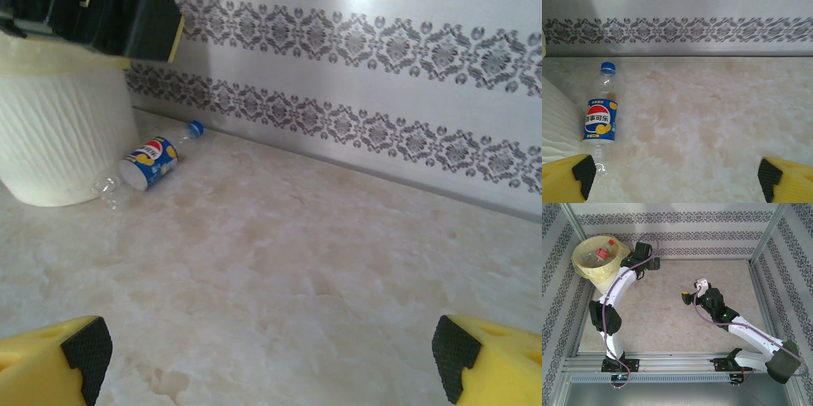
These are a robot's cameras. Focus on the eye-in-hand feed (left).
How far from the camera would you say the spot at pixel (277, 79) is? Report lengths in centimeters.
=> Estimated at 56.7 cm.
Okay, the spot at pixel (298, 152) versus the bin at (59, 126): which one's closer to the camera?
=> The bin at (59, 126), I think.
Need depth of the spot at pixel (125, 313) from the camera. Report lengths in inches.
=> Close to 15.0 in.
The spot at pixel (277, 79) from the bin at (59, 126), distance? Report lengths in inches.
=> About 13.3 in, straight-line.
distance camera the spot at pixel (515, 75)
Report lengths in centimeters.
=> The camera is 40.8 cm from the spot at pixel (515, 75).
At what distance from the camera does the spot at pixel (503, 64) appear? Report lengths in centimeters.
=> About 40.8 cm.
